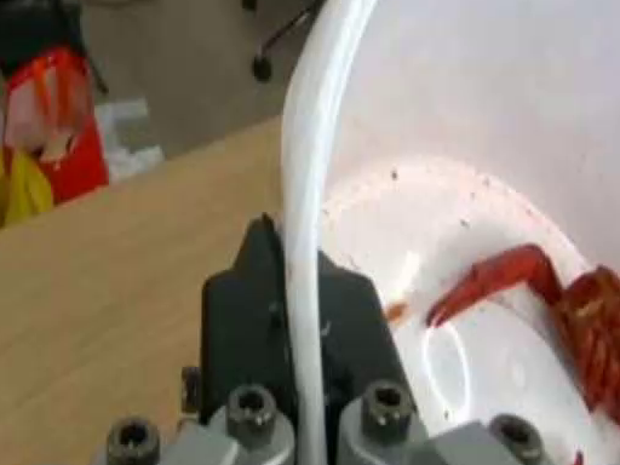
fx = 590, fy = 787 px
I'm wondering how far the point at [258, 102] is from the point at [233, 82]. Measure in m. 0.112 meters
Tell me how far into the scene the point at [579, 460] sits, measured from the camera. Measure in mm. 218 millimeters
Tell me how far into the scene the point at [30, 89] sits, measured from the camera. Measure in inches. 55.8 inches
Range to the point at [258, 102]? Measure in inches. 79.8 inches
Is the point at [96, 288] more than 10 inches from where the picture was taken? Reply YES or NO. YES
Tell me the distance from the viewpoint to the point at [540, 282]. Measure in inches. 9.3 inches
